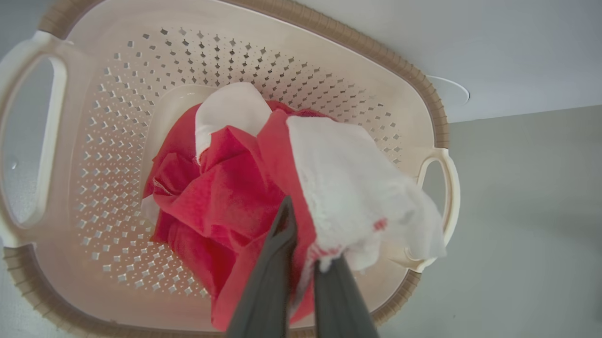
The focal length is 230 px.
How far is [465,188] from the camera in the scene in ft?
1.664

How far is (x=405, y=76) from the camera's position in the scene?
0.205 metres

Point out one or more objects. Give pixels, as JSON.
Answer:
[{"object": "basket", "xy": [376, 51]}]

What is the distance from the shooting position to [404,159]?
23.1cm

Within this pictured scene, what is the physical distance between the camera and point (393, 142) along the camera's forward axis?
23.8cm
